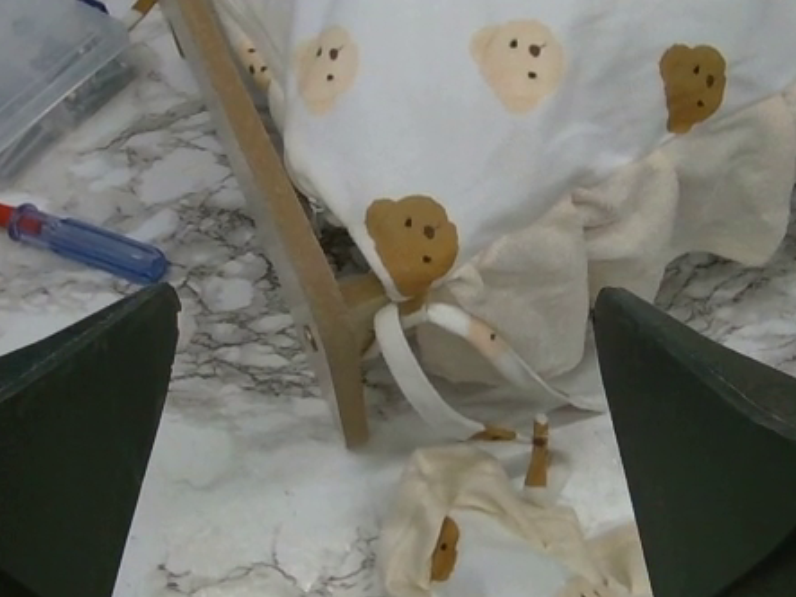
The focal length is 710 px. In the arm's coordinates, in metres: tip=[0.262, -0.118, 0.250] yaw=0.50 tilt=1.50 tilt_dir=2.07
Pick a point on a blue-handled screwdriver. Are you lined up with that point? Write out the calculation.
Blue-handled screwdriver: at (81, 241)
Going straight down, the gripper lands at: (391, 526)
Error right in the picture ≈ -0.184 m
Error up in the picture ≈ 0.155 m
Picture right, in the arm's axes = (cos(yaw), sin(yaw)) = (cos(0.50), sin(0.50)) = (0.878, 0.479)
Picture up, in the arm's axes = (-sin(yaw), cos(yaw)) = (-0.479, 0.878)
Move = error right × picture right + error up × picture up = -0.184 × (0.878, 0.479) + 0.155 × (-0.479, 0.878) = (-0.236, 0.048) m
Target = tip + move = (0.262, -0.118) + (-0.236, 0.048) = (0.026, -0.070) m
Length of the move = √((-0.236)² + 0.048²) = 0.241 m
Lined up (within 0.02 m)? 0.241 ≥ 0.02, so no
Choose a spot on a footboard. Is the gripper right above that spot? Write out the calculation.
Footboard: at (333, 311)
Going straight down, the gripper lands at: (391, 526)
Error right in the picture ≈ -0.021 m
Error up in the picture ≈ 0.047 m
Picture right, in the arm's axes = (cos(yaw), sin(yaw)) = (cos(0.50), sin(0.50)) = (0.878, 0.479)
Picture up, in the arm's axes = (-sin(yaw), cos(yaw)) = (-0.479, 0.878)
Move = error right × picture right + error up × picture up = -0.021 × (0.878, 0.479) + 0.047 × (-0.479, 0.878) = (-0.041, 0.031) m
Target = tip + move = (0.262, -0.118) + (-0.041, 0.031) = (0.221, -0.087) m
Length of the move = √((-0.041)² + 0.031²) = 0.051 m
Lined up (within 0.02 m)? 0.051 ≥ 0.02, so no
